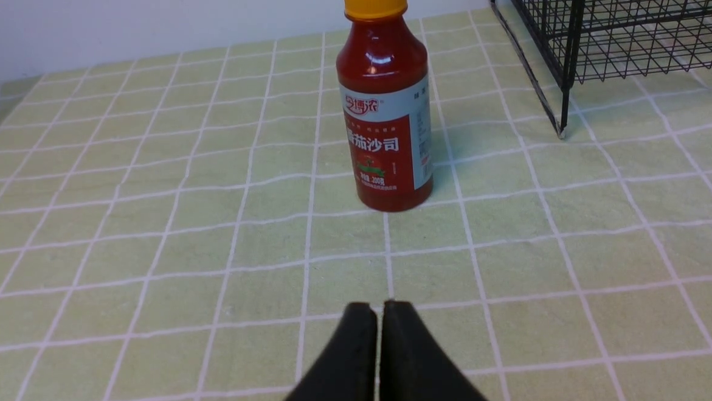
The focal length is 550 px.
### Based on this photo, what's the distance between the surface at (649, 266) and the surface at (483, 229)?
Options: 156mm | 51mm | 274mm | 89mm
89mm

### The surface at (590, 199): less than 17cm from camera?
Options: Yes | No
No

